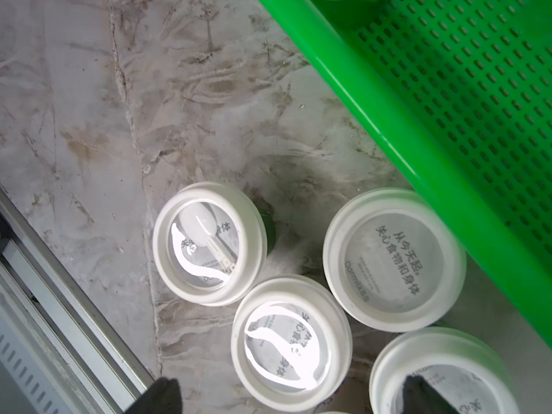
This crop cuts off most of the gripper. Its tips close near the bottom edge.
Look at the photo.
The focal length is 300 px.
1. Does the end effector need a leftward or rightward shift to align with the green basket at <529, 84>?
Right.
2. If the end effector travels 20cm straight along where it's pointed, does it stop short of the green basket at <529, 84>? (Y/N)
N.
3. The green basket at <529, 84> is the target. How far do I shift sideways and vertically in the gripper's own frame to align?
Right: 15.3cm, up: 7.8cm.
